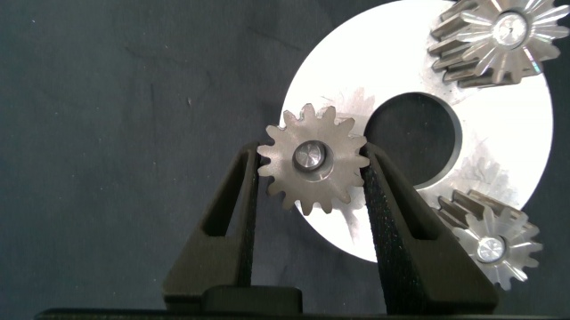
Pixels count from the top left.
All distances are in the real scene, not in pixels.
| distance pixel x=374, y=16 to pixel x=447, y=199 | 10 centimeters. |
| estimated depth of pixel x=61, y=20 | 15 centimeters. |
| camera depth of pixel x=447, y=199 | 15 centimeters. |
| pixel x=61, y=20 → pixel x=328, y=60 length | 14 centimeters. |
| pixel x=548, y=117 camera range | 15 centimeters. |
| pixel x=374, y=16 camera distance | 14 centimeters. |
